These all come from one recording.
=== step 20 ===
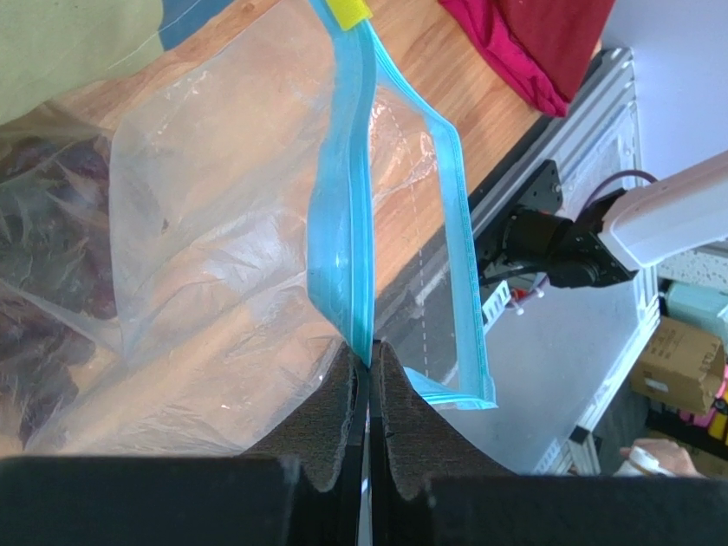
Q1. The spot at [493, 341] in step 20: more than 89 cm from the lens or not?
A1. no

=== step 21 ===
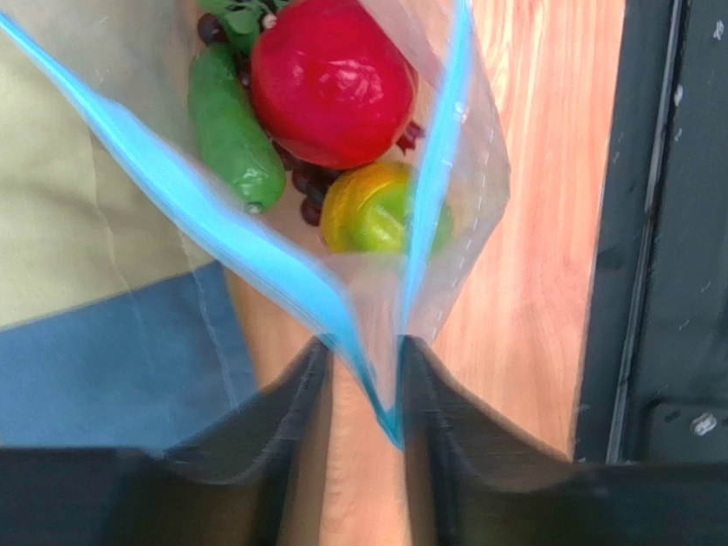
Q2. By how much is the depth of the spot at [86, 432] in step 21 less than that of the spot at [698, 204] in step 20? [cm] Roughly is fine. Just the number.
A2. 14

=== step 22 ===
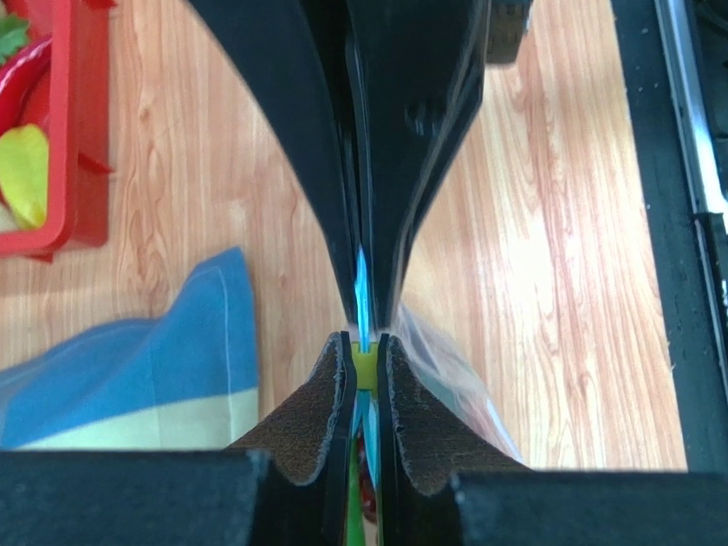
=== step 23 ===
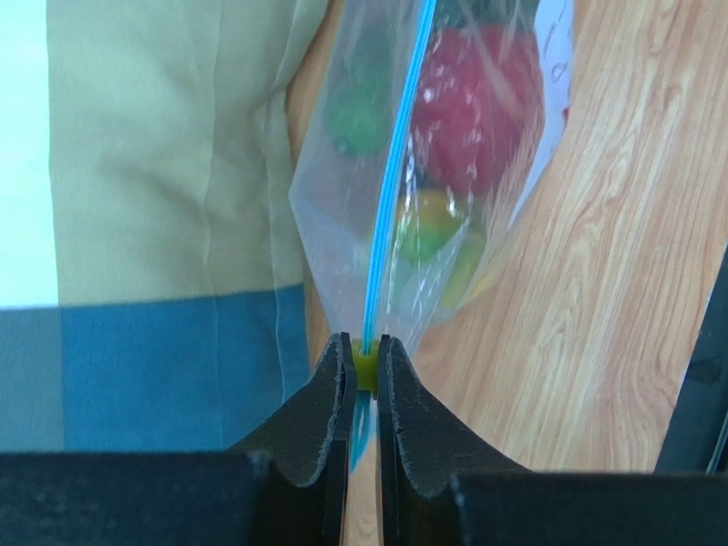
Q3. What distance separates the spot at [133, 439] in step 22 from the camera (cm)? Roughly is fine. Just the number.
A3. 31

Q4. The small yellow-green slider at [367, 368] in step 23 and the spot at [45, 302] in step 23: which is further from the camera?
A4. spot at [45, 302] in step 23

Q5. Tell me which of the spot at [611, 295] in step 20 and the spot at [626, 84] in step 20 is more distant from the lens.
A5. spot at [611, 295] in step 20

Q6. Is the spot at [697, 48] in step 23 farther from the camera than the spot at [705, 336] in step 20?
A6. no

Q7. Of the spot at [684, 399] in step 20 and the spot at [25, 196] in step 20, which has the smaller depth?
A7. spot at [25, 196] in step 20

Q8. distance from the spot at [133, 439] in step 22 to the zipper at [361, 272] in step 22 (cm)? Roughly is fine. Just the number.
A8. 23

